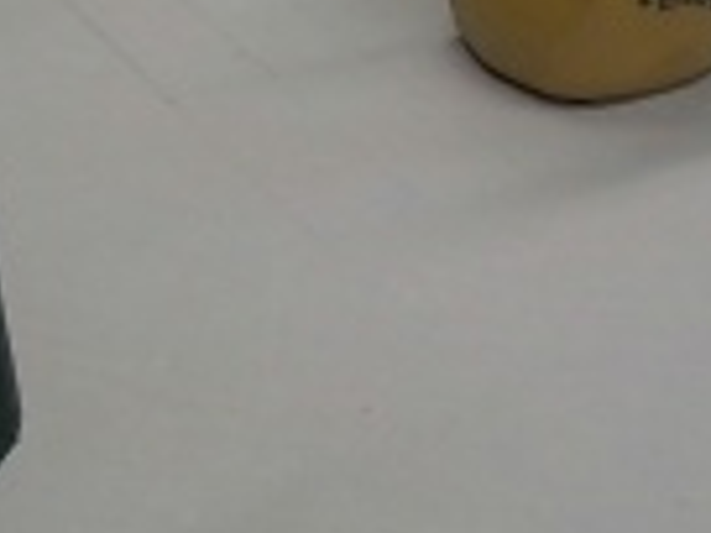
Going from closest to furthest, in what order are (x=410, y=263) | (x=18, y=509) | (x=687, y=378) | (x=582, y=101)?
(x=18, y=509) → (x=687, y=378) → (x=410, y=263) → (x=582, y=101)

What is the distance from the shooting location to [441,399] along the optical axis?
20.5cm

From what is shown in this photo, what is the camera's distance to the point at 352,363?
0.695 feet

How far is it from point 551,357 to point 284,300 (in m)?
0.054

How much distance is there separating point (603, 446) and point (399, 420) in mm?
36

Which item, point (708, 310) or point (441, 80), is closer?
point (708, 310)

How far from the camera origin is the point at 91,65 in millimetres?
302

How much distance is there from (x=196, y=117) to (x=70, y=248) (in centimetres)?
6.0

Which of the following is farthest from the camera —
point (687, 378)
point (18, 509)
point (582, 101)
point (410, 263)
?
point (582, 101)

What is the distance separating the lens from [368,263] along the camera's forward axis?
0.238 metres

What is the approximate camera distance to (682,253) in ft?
0.811

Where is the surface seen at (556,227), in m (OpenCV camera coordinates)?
(0.046, -0.009, 0.252)

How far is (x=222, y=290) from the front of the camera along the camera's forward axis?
0.228 meters

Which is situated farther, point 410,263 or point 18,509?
point 410,263

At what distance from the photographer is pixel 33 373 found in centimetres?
20.6

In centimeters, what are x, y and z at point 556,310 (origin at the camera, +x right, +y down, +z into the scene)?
(4.1, 0.9, 22.8)

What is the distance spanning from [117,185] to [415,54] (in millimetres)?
102

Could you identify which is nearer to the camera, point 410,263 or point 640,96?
point 410,263

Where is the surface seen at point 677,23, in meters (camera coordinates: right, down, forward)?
(0.085, -0.064, 0.291)

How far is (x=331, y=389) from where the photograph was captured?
0.206 m

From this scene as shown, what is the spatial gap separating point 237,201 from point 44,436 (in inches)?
3.08

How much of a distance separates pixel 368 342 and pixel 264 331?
2.0 cm

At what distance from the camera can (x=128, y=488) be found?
186mm
